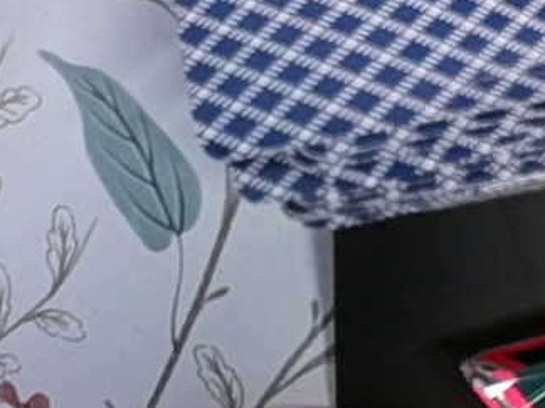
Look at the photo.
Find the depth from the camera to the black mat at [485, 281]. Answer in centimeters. 8.3
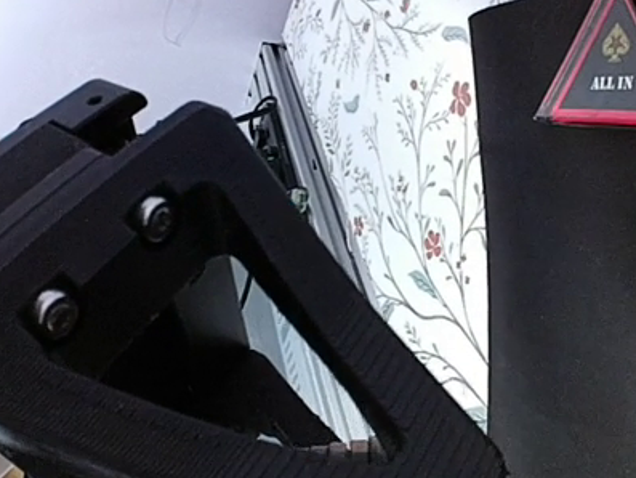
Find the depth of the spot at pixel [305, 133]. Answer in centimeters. 48.0
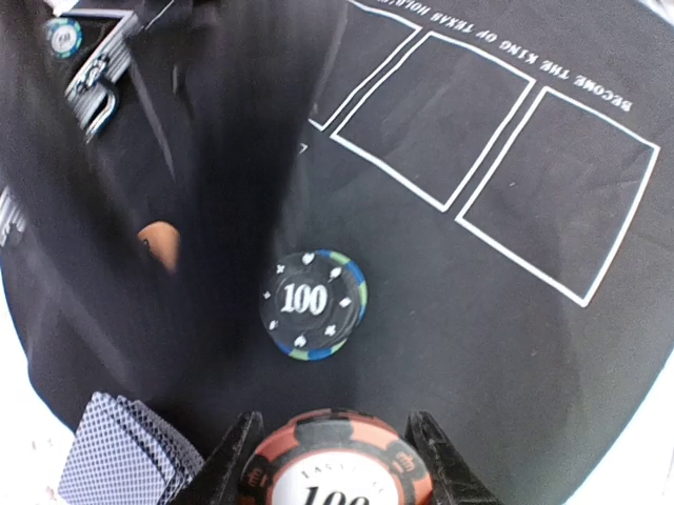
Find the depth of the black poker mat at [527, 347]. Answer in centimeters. 13.2
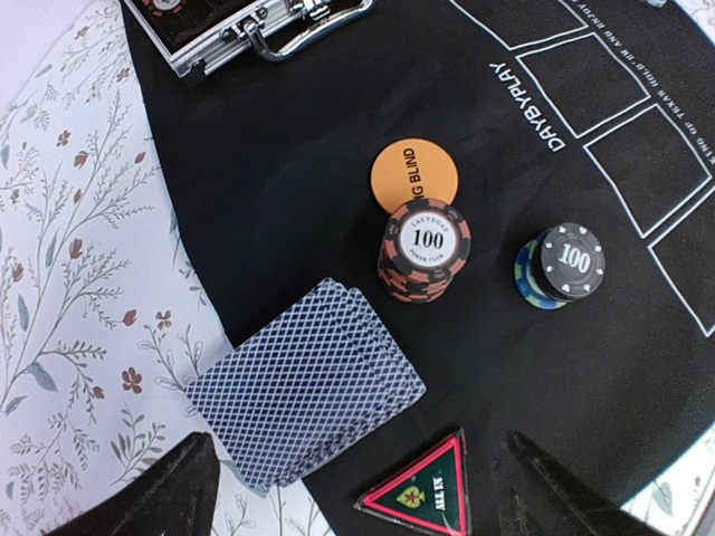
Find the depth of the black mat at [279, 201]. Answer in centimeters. 21.0
